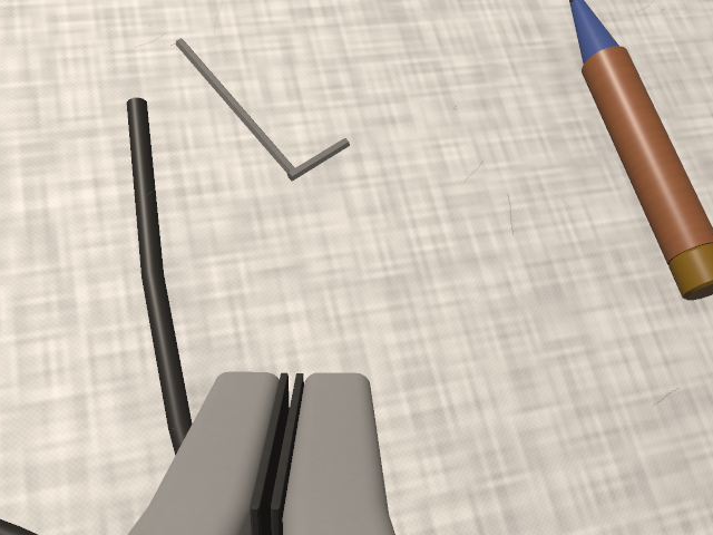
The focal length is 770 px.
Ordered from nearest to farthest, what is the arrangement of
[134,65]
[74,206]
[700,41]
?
[74,206], [134,65], [700,41]

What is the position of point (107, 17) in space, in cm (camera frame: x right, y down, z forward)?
(-8.6, -8.6, 26.7)

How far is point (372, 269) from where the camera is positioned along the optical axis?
0.243 metres

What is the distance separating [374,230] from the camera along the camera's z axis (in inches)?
9.80

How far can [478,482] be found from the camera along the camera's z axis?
0.220 metres

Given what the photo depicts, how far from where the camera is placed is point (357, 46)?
28.0 centimetres

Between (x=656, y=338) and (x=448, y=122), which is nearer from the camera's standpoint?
(x=656, y=338)

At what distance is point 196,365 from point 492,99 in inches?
5.62

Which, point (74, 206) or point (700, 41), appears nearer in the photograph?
point (74, 206)

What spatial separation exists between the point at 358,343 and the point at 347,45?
114mm

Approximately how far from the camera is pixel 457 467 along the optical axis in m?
0.220

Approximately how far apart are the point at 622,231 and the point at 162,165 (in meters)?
0.156

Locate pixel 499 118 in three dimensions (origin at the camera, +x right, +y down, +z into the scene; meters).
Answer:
(0.051, -0.053, 0.276)

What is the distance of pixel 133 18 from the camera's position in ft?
0.882

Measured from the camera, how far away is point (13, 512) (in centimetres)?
19.8

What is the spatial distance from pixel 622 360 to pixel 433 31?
0.138 m

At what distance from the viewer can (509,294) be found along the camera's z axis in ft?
0.810
